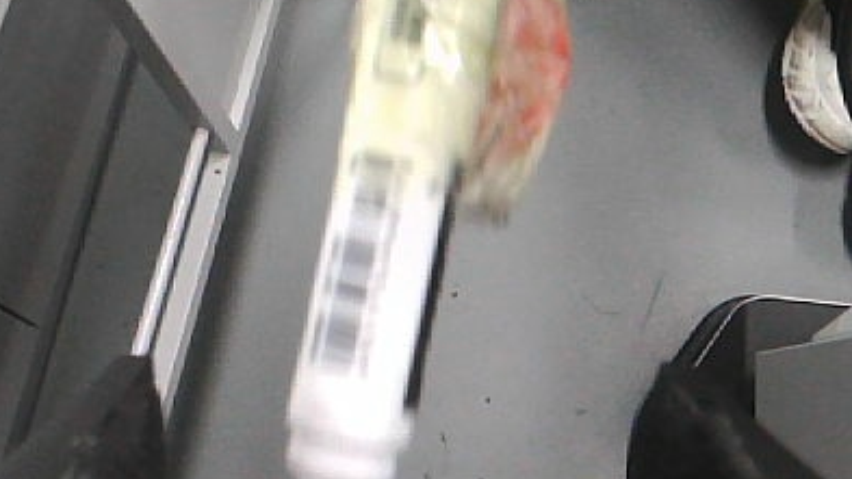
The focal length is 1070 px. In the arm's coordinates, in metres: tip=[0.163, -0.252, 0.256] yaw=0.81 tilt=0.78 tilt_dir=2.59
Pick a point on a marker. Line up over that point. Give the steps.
Marker: pixel (404, 135)
Spot straight below the gripper: (400, 435)
Offset right in the image: about 0.003 m
Offset up in the image: about 0.029 m
Image right, in the arm's axes = (cos(yaw), sin(yaw)) = (cos(0.81), sin(0.81)) = (0.689, 0.724)
Image up, in the arm's axes = (-sin(yaw), cos(yaw)) = (-0.724, 0.689)
Move = offset right * image right + offset up * image up = 0.003 * (0.689, 0.724) + 0.029 * (-0.724, 0.689) = (-0.019, 0.022) m
Goal = tip + move = (0.163, -0.252) + (-0.019, 0.022) = (0.144, -0.230) m
Length of the move = sqrt((-0.019)^2 + 0.022^2) = 0.029 m
Lined up already (within 0.02 m)? 0.029 >= 0.02, so no
